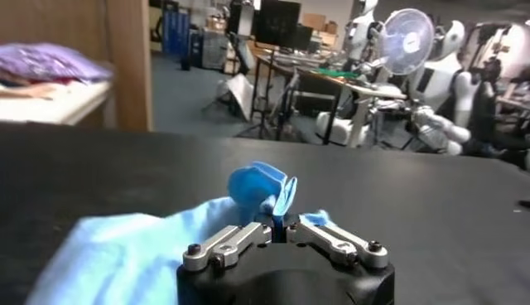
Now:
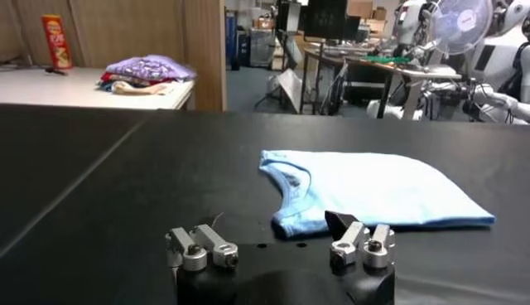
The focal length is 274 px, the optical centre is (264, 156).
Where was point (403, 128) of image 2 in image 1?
[352, 159]
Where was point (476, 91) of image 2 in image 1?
[418, 113]
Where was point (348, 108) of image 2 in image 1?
[298, 117]
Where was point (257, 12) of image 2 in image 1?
[211, 12]
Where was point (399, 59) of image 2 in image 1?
[348, 74]
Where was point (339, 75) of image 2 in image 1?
[290, 85]
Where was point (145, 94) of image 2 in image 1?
[22, 96]
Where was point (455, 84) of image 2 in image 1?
[398, 102]
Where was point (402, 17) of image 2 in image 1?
[351, 33]
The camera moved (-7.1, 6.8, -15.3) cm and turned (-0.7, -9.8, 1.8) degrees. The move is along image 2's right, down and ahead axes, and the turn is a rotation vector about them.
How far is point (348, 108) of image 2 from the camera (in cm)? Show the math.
Match in image 1: (298, 117)
Lens distortion: small
Without the rotation = (298, 117) rotated by (0.7, 9.8, -1.8) degrees = (346, 110)
Shift in x = 346 - 348 = -2 px, too small to triangulate
Depth ≈ 369.6 cm
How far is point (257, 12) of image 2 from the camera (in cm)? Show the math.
Match in image 1: (211, 12)
Lens distortion: small
Without the rotation = (211, 12) rotated by (0.7, 9.8, -1.8) degrees = (254, 12)
Shift in x = 254 - 257 = -3 px, too small to triangulate
Depth ≈ 636.7 cm
